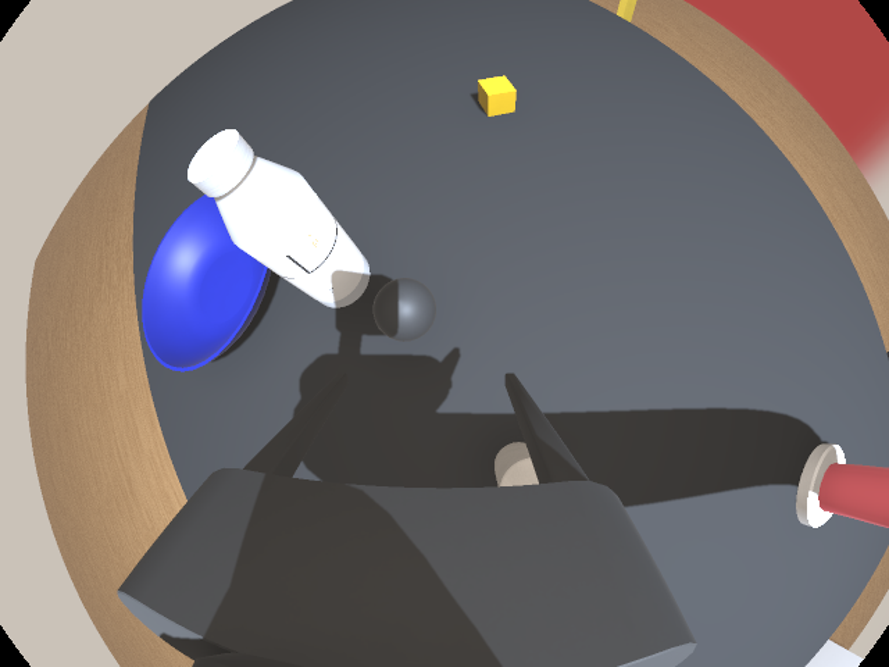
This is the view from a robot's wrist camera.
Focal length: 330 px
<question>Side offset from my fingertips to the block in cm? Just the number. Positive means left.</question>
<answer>-5.5</answer>
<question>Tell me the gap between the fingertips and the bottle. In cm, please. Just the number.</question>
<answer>10.2</answer>
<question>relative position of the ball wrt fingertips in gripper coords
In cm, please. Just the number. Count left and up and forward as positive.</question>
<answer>[1.7, 1.5, 7.0]</answer>
